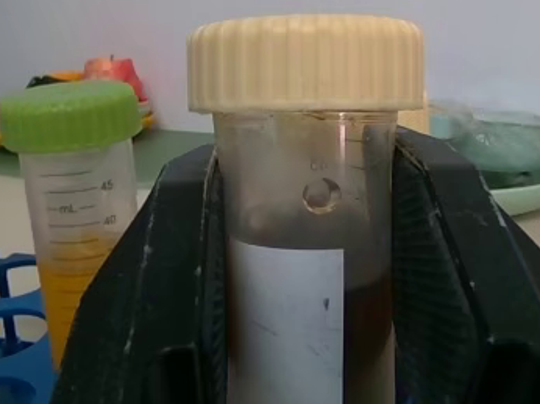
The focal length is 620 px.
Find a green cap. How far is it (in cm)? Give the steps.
Position in the image: (69, 116)
Edges: (1, 125), (137, 107)
Size in the image = √((137 − 1)² + (125 − 107)²) = 137 px
True size ≈ 3.3 cm
Distance = focal length × true size ÷ size in the image = 620 × 3.3 ÷ 137 = 14.9 cm
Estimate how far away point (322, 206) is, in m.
0.078
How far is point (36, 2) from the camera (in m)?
0.800
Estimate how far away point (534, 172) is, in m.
0.414
